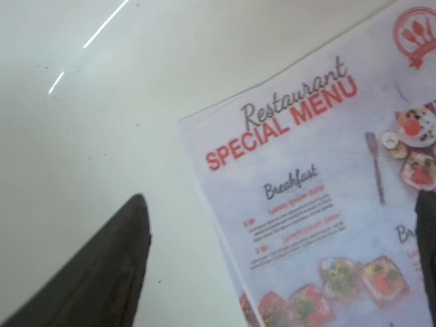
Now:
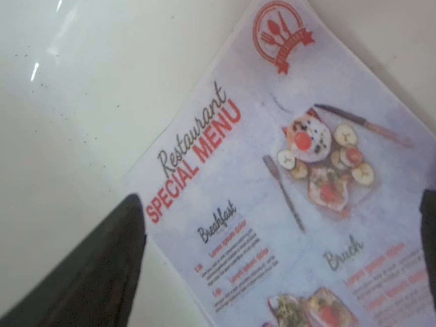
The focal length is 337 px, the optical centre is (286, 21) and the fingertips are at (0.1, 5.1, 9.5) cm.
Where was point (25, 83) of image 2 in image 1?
[46, 92]
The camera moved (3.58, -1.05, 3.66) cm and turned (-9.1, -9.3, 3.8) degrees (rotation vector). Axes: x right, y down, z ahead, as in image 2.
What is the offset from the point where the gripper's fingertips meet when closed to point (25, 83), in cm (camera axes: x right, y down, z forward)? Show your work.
Same point in image 1: (46, 92)
Lens distortion: small
Without the rotation = (46, 92) rotated by (9.1, 9.3, -3.8) degrees = (127, 46)
Parallax in x = 127 - 25 = 102 px
Pixels from centre = 127 - 286 = -159 px
Depth = (focal length * move right - pixels from centre * move ahead) / parallax = (337 * 3.58 - (-159) * 3.66) / 102 = (1206.46 - (-581.94)) / 102 = 1788.4 / 102 = 17.5 cm
Right of the camera: about -13.5 cm
Down from the camera: about 3.0 cm
Offset = (right, down, depth) - fingertips = (-13.5, 3.0, 17.5) - (0.1, 5.1, 9.5) = (-13.6, -2.1, 8.0) cm
Between the fingers? no
